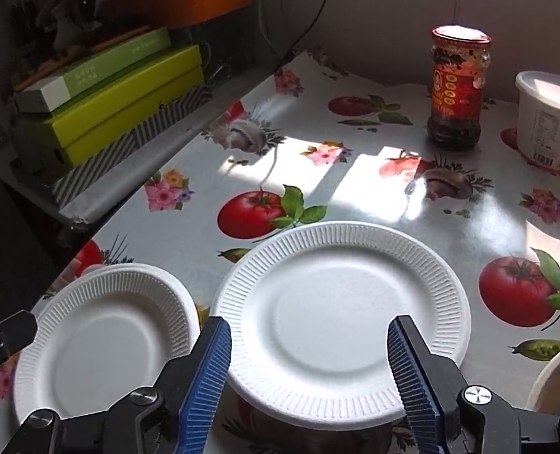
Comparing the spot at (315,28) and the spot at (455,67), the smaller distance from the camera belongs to the spot at (455,67).
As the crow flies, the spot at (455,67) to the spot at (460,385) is 13.6 inches.
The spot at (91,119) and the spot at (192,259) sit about 10.6 inches from each other.
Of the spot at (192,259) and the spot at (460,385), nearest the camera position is the spot at (460,385).
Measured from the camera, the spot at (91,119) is 16.8 inches away.
